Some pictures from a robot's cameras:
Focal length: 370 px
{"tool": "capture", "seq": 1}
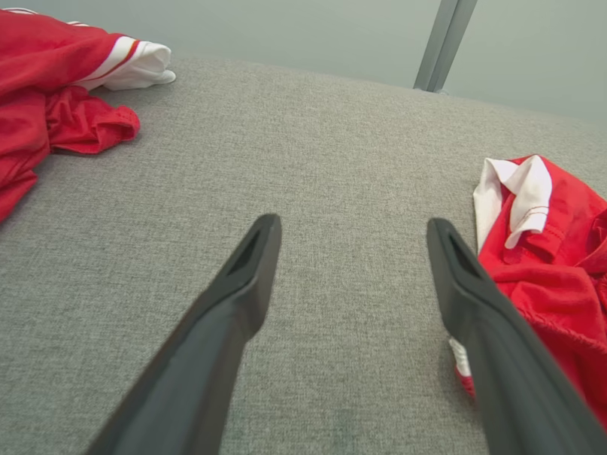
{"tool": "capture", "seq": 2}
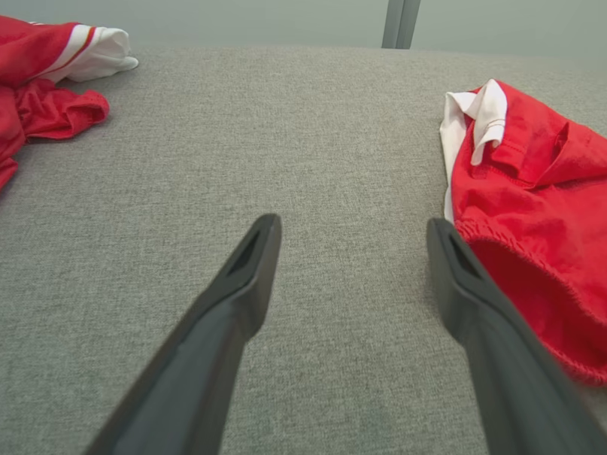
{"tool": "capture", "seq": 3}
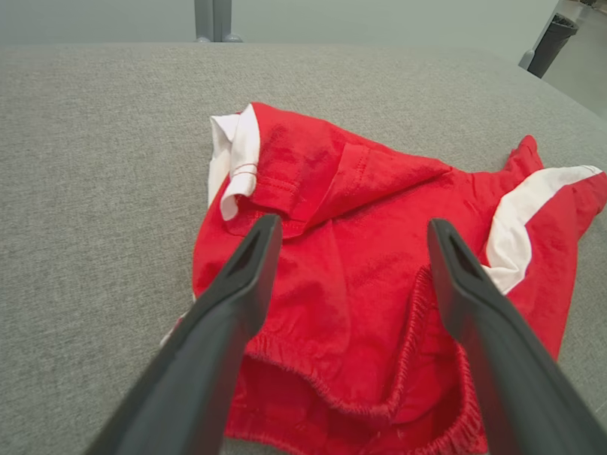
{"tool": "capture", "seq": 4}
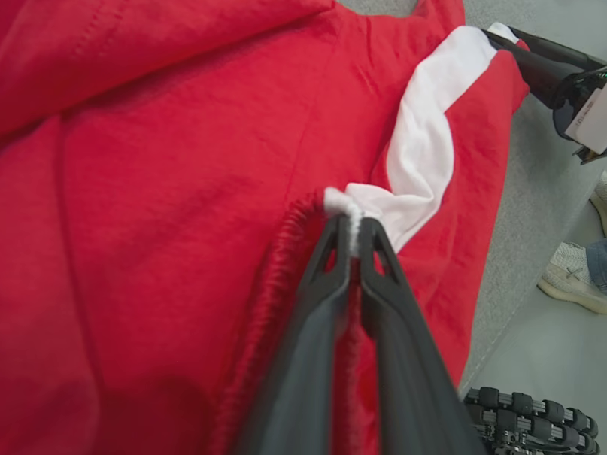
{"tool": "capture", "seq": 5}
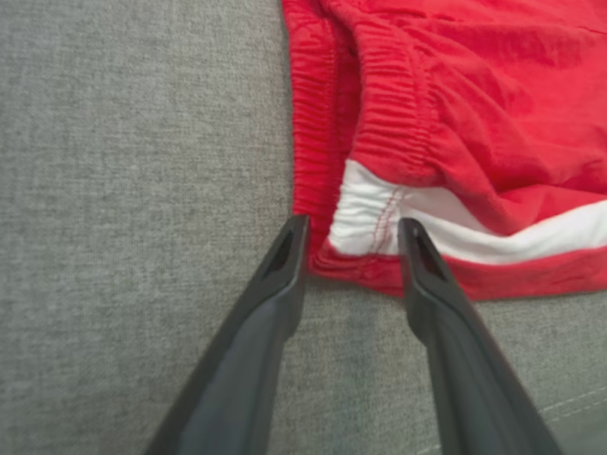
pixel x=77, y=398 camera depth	3.6 in
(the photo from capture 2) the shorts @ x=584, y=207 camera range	8.5 in
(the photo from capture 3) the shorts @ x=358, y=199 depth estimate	8.8 in
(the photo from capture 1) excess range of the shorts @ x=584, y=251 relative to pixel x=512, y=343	5.8 in
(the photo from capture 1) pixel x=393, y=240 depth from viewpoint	9.0 in
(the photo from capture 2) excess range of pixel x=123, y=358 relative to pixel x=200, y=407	4.1 in
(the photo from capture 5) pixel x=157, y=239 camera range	4.1 in
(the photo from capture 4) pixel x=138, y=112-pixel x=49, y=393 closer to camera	Pixel x=49, y=393
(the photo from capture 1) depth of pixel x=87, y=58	9.6 in
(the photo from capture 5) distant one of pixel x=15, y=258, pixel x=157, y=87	Pixel x=157, y=87
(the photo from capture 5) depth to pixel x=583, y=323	5.3 in
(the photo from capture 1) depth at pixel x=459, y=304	3.0 in
